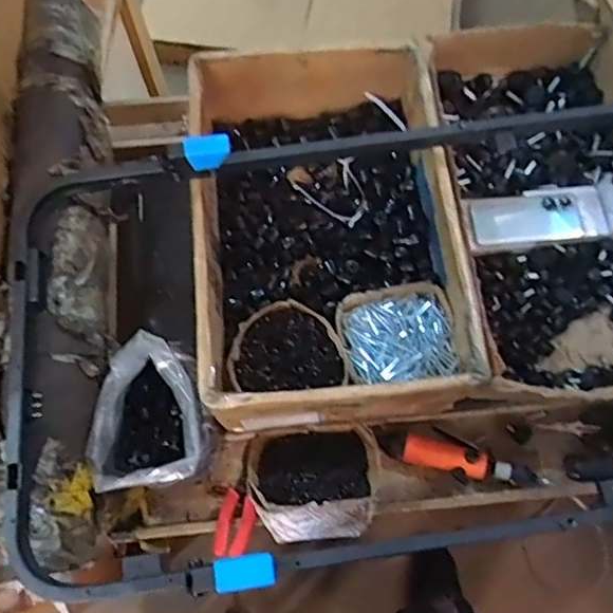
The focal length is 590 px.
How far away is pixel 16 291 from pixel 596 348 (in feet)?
2.63

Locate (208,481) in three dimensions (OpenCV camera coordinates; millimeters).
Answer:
(-143, 255, 866)

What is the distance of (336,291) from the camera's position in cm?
89.3

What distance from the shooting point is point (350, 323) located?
83.1cm

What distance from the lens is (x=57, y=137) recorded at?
815 millimetres

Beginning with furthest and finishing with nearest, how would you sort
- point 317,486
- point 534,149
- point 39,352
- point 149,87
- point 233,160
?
point 149,87
point 534,149
point 233,160
point 317,486
point 39,352

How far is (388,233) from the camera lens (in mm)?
919

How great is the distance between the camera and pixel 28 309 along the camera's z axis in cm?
68.7

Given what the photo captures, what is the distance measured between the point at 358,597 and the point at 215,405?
88.4 centimetres

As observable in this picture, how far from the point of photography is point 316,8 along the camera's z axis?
2.03 metres

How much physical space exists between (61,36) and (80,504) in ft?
2.22

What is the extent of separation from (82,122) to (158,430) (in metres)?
0.44

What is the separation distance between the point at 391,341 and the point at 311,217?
10.39 inches

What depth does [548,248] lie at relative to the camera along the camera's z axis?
0.88 meters

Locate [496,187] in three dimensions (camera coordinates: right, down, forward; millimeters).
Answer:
(319, -200, 989)

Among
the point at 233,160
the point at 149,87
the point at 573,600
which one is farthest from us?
the point at 149,87

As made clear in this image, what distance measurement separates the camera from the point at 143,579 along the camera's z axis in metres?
0.59

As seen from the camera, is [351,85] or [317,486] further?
[351,85]

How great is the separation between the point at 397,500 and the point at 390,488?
0.064ft

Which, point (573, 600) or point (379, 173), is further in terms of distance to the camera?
point (573, 600)

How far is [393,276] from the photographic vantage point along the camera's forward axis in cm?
90.4

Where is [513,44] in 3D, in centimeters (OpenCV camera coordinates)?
(33.2, -42.0, 94.3)
